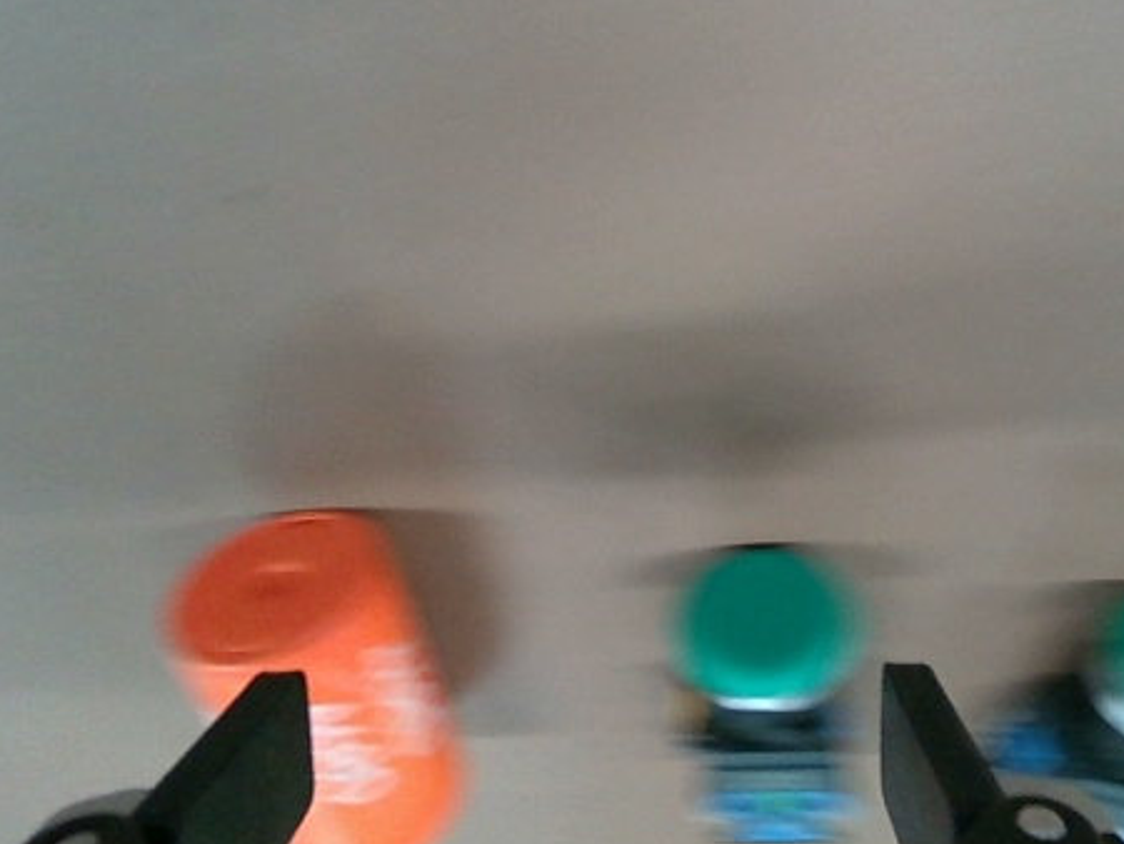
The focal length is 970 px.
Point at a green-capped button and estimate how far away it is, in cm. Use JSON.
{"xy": [768, 623], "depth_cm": 21.1}
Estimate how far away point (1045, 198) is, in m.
0.18
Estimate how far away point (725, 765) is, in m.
0.23
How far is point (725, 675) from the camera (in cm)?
20.6
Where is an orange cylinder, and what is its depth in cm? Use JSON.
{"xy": [300, 593], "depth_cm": 20.9}
